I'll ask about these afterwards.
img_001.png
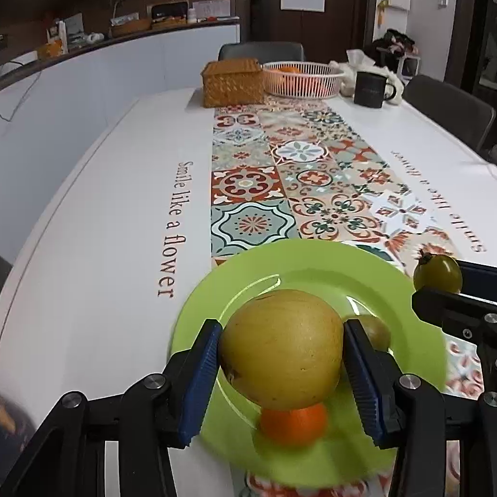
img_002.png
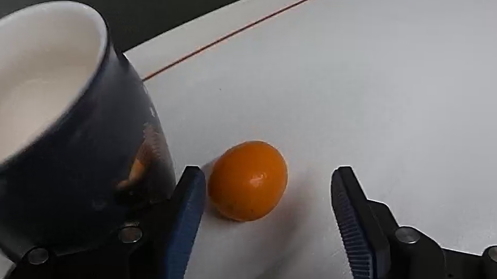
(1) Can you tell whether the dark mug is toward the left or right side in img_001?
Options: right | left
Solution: right
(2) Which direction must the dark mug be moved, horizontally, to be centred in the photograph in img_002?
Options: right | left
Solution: right
